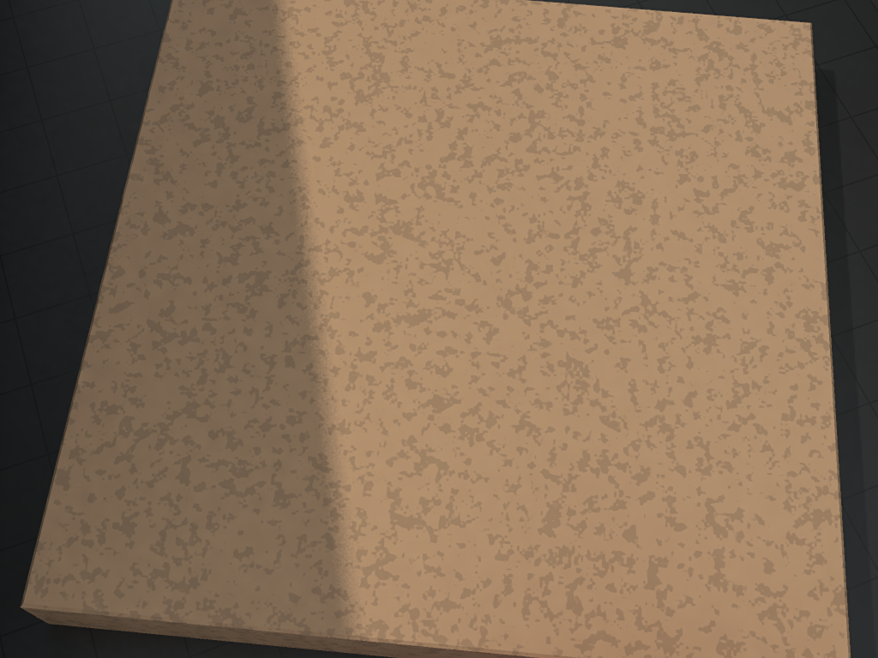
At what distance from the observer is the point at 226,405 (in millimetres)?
283

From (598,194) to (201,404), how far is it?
0.12 m

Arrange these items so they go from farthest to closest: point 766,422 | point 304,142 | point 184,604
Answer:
point 304,142 > point 766,422 > point 184,604

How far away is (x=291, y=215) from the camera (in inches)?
12.08

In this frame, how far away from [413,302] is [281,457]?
0.177ft

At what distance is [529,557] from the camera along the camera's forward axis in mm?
267

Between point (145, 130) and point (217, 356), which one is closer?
point (217, 356)

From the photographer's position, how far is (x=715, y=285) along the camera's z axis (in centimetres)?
29.9

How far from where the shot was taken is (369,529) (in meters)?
0.27

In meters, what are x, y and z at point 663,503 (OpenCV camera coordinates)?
(0.055, 0.043, 0.273)

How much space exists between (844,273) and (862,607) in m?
0.10

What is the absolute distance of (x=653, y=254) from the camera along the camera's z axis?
0.993 feet

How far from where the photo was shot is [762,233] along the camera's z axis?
0.31 metres

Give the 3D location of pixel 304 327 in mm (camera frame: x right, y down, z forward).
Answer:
(-35, 0, 292)

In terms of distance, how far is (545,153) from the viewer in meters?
0.32

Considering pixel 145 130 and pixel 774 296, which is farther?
pixel 145 130

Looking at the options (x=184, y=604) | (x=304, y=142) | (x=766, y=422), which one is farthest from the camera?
(x=304, y=142)

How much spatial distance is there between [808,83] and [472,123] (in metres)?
0.10

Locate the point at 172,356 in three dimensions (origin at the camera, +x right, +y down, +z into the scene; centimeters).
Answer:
(-6.9, 0.7, 28.9)

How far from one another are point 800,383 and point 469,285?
90 mm

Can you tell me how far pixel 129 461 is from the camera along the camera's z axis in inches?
10.89

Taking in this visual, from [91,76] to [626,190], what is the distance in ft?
0.57
